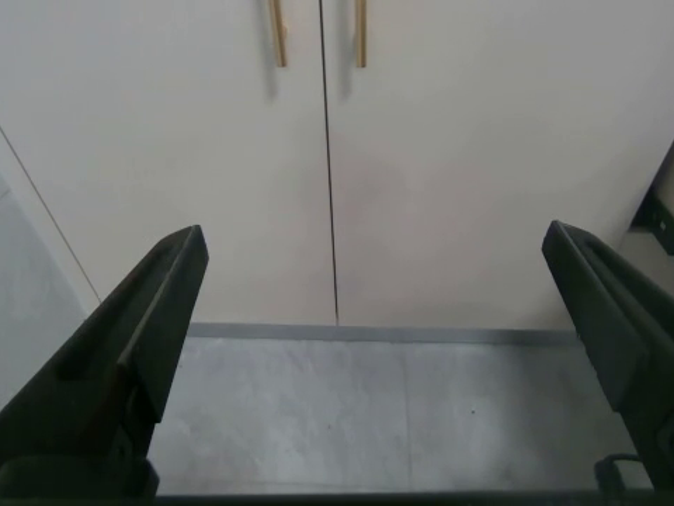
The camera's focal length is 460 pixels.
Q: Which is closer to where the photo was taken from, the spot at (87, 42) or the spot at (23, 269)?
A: The spot at (87, 42).
